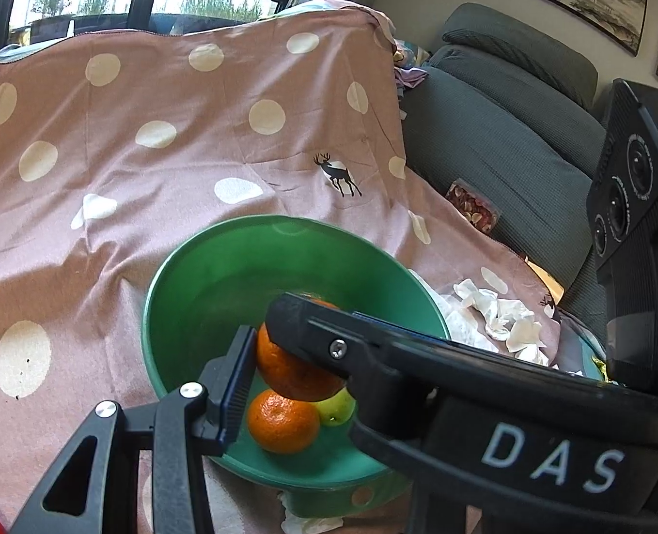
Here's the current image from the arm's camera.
Range to the mandarin at column 283, row 421?
A) 11.2 inches B) 6.2 inches
B

Kindly provide the distance between the green fruit at column 337, row 408 and the mandarin at column 283, row 421.
A) 1.7 inches B) 0.8 inches
A

Compare the depth of the green bowl at column 195, row 282 and the dotted cloth at column 118, row 147; which is closer to the camera?
A) the dotted cloth B) the green bowl
B

Estimate how far the large orange at column 295, row 372 lies from the green bowl at column 195, row 282 in the physical scene.
A) 11.8 inches B) 5.6 inches
B

Give me the depth of the large orange at column 295, row 372.
A) 4.0 inches B) 2.1 inches
A

